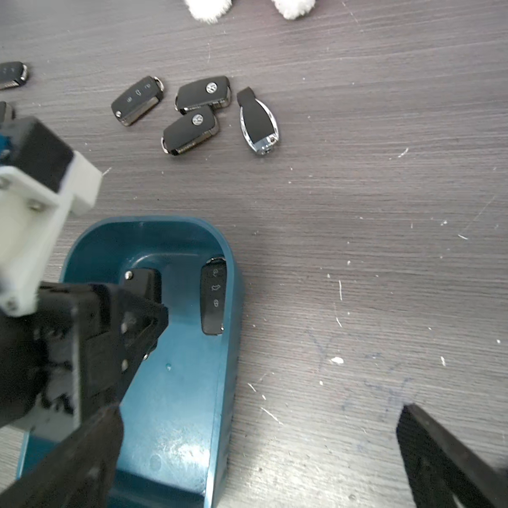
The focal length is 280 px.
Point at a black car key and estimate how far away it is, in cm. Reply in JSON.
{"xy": [141, 98], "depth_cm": 35.1}
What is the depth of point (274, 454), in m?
0.242
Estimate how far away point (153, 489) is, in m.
0.253
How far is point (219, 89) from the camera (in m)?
0.323
